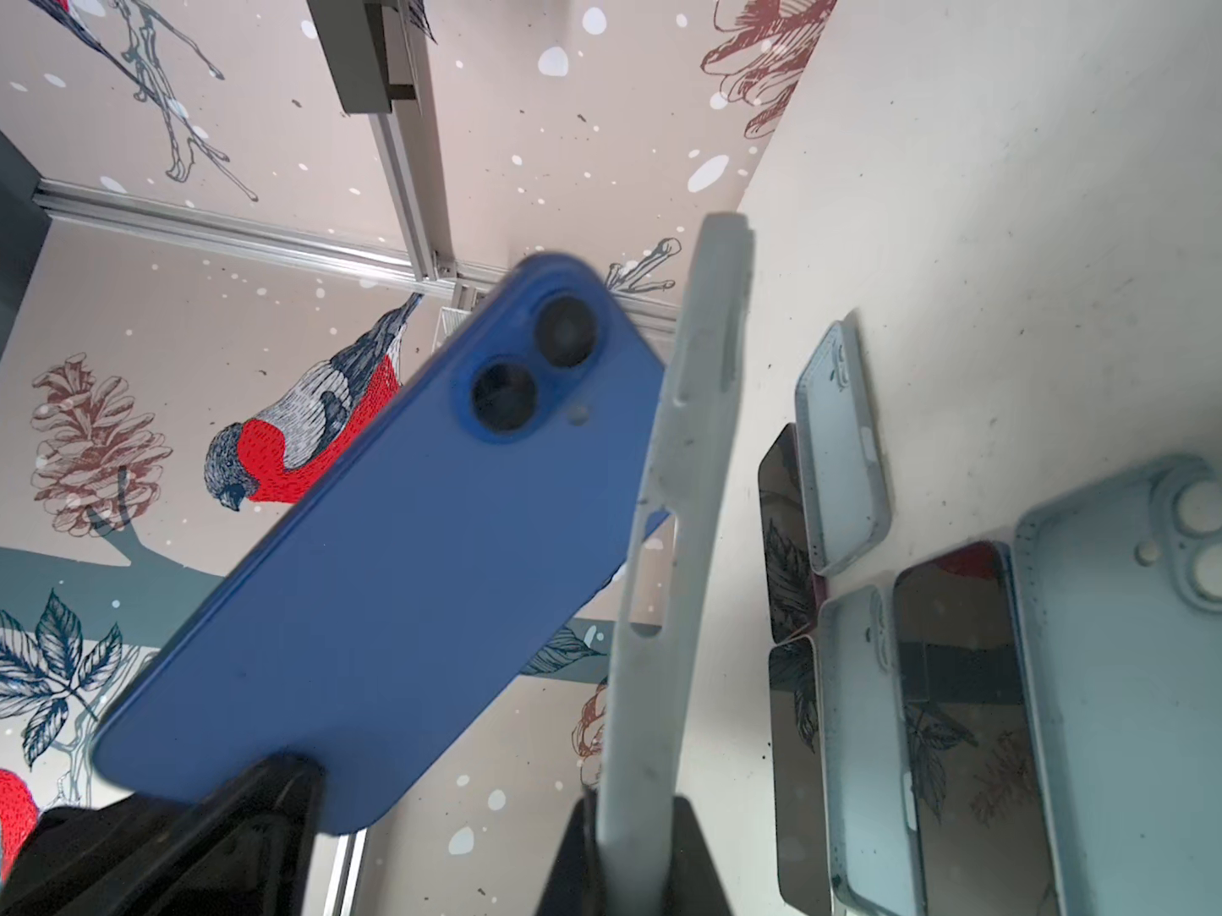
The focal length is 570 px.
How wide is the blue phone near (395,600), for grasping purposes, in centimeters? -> Probably around 6.7 cm.
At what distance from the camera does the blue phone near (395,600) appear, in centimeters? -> I'd say 12.9 cm.
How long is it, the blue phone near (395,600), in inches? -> around 5.3 in
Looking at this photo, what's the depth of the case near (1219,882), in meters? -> Somewhere near 0.148 m.
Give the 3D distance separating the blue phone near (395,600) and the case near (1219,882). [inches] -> About 8.6 in, straight-line.
